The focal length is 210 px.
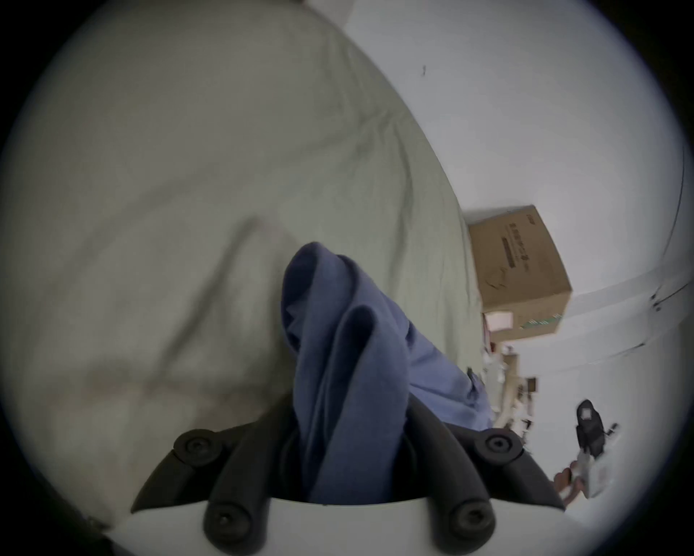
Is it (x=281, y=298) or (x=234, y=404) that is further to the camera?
(x=281, y=298)

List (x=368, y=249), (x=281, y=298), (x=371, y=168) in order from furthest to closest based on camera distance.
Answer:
(x=371, y=168), (x=368, y=249), (x=281, y=298)

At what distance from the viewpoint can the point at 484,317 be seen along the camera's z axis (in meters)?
0.867

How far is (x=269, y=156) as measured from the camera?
0.356ft

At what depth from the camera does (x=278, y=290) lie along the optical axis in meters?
0.102

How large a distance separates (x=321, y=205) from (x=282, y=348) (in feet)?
0.319

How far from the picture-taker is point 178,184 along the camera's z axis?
6.6 centimetres

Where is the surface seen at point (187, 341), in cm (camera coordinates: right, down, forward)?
(-6.3, 2.5, 6.3)

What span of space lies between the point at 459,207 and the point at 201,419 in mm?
1266

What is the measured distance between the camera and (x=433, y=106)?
65.9cm

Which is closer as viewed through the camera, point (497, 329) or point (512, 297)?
point (512, 297)

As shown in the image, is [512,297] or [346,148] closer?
[346,148]

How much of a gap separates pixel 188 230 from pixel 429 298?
0.902 ft

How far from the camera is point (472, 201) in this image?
1.028m

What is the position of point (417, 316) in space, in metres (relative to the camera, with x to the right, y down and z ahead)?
(0.081, 0.043, 0.227)

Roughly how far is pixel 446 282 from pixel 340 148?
11.83 inches

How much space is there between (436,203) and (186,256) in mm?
520

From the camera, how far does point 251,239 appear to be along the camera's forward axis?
94 mm

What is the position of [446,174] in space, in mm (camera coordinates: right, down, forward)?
(536, -566, 939)

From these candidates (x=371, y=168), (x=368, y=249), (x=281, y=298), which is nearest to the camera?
(x=281, y=298)

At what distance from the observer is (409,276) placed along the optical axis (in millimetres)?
229

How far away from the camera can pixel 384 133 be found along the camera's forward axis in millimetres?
294
